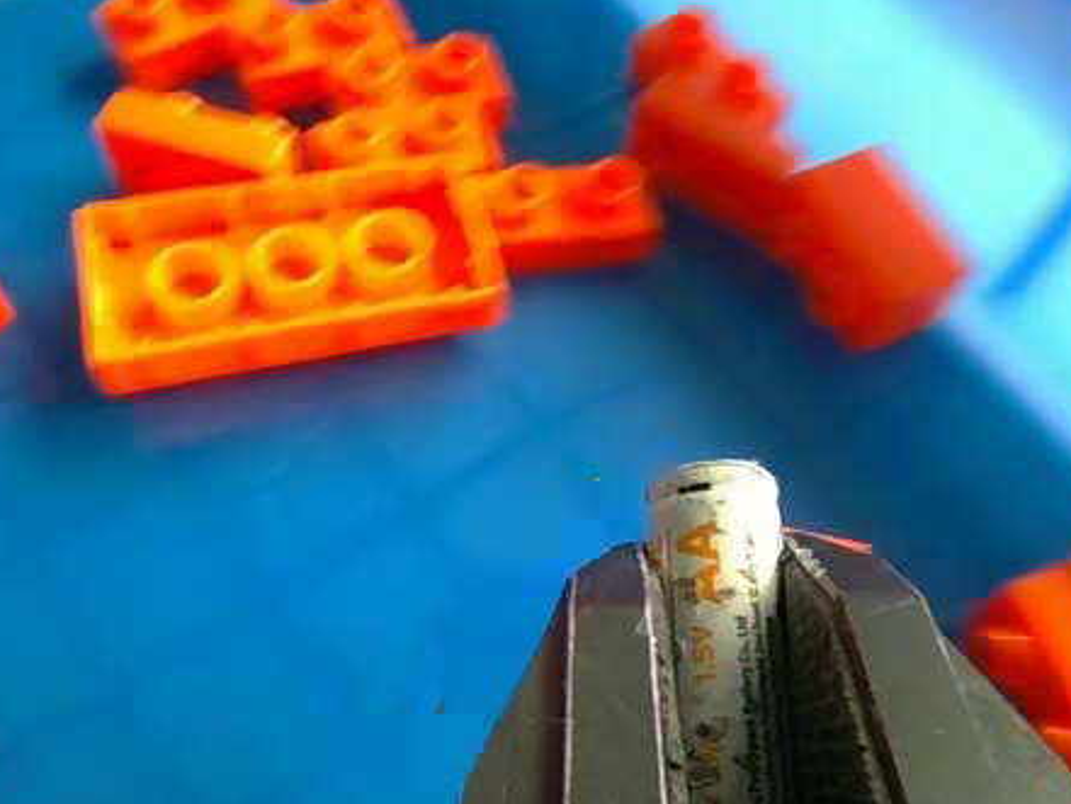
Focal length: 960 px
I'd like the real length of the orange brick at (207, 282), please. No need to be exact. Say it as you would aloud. six centimetres
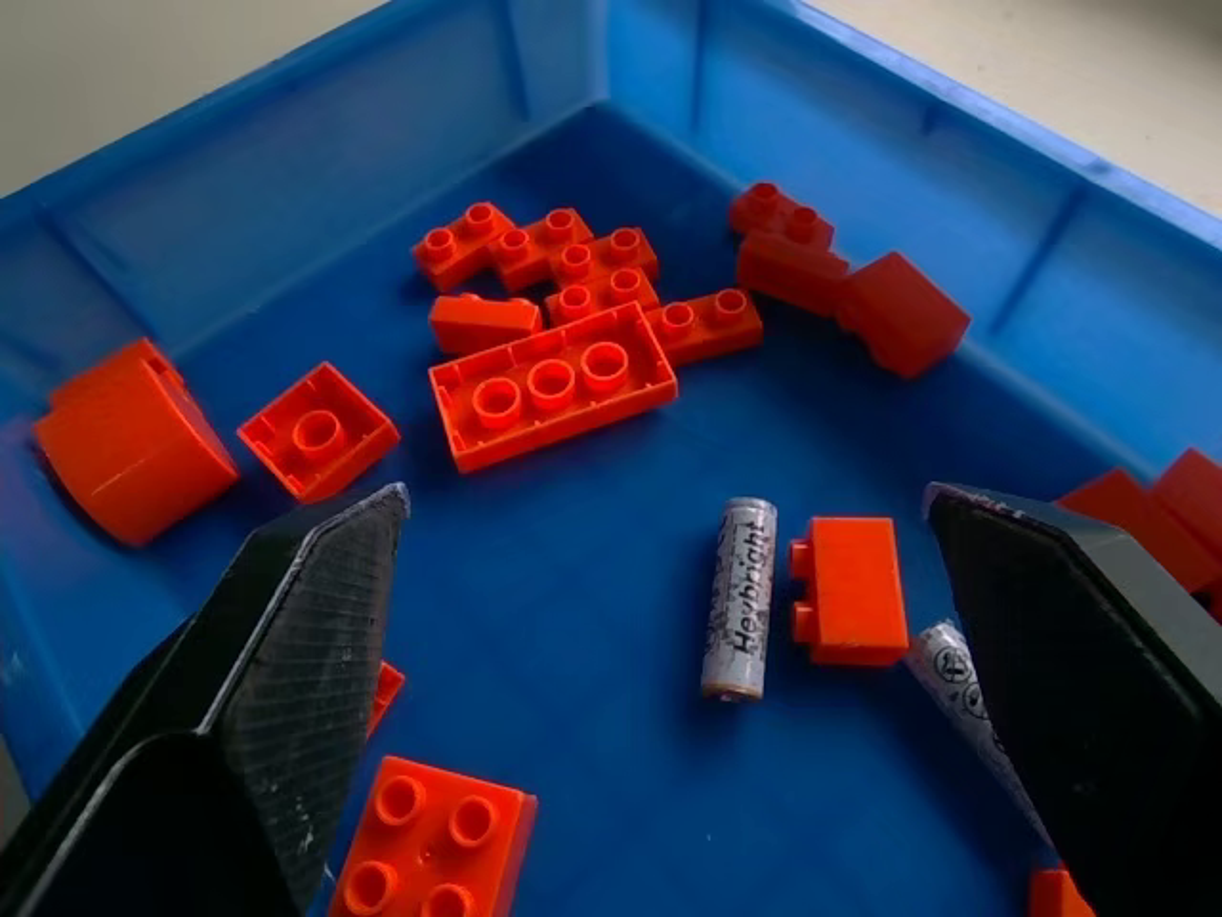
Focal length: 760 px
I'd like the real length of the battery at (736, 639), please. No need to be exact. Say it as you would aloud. four centimetres
